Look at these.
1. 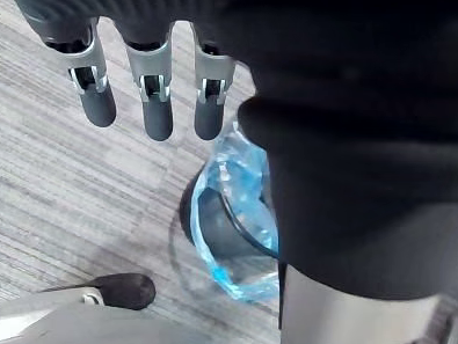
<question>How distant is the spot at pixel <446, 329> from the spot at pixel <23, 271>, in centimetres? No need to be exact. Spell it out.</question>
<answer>Eighty-three centimetres.</answer>
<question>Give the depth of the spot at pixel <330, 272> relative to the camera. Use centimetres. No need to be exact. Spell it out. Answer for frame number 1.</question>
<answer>Nine centimetres.</answer>
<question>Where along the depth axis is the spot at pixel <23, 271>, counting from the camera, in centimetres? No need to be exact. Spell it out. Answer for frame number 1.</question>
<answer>Fifty-two centimetres.</answer>
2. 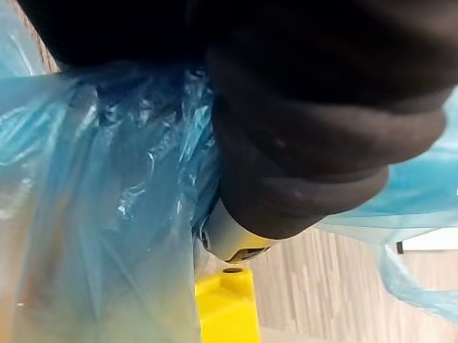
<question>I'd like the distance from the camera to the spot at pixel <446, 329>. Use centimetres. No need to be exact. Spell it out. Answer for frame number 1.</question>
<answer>Seventy-five centimetres.</answer>
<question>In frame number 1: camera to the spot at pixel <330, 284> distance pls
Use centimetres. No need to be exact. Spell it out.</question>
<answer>Nine centimetres.</answer>
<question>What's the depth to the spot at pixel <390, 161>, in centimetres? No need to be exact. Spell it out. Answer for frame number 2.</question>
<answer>Six centimetres.</answer>
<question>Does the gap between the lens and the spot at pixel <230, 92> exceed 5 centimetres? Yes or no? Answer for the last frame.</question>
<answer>Yes.</answer>
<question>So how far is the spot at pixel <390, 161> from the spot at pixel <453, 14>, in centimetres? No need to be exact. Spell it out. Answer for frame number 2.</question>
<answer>Three centimetres.</answer>
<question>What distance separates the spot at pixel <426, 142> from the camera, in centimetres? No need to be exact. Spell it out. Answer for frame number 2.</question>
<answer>Six centimetres.</answer>
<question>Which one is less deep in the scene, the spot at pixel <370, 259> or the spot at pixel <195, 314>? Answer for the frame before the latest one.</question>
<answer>The spot at pixel <370, 259>.</answer>
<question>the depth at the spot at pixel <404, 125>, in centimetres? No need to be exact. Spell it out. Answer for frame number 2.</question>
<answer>Six centimetres.</answer>
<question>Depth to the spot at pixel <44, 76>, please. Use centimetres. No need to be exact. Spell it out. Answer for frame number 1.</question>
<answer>Sixty centimetres.</answer>
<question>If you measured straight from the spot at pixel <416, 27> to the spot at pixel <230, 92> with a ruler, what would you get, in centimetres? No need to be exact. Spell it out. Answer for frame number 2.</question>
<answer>Three centimetres.</answer>
